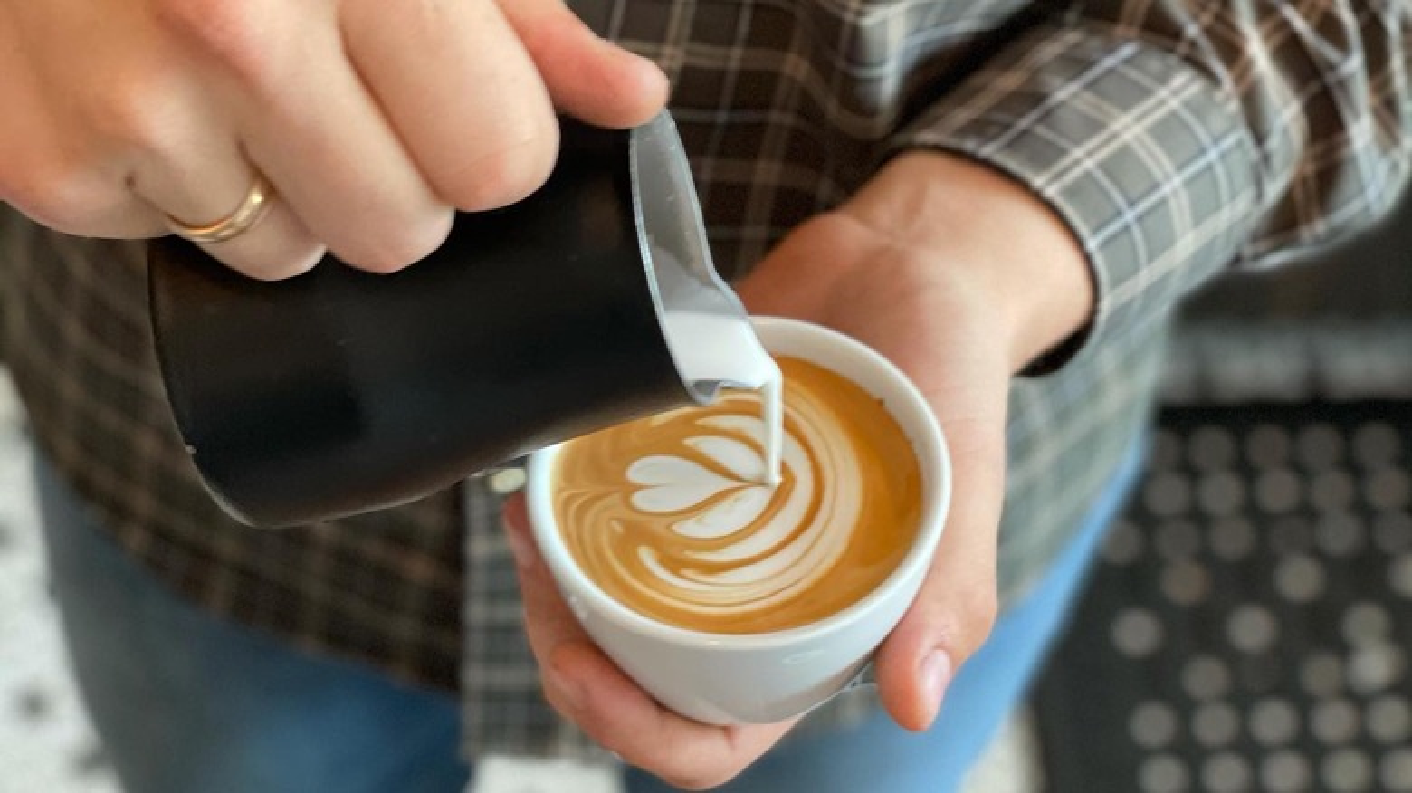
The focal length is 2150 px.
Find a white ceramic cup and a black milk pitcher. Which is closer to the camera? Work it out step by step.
White ceramic cup: at (773, 654), depth ≈ 45.3 cm
Black milk pitcher: at (442, 337), depth ≈ 40.8 cm
Depths: 40.8 < 45.3
Closer to the camera: black milk pitcher
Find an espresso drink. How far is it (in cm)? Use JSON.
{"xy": [730, 515], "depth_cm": 50.4}
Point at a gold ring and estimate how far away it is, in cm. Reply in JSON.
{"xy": [232, 219], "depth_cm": 39.7}
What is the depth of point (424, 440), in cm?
41.9
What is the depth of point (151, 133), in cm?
38.5
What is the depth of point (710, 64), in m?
0.552
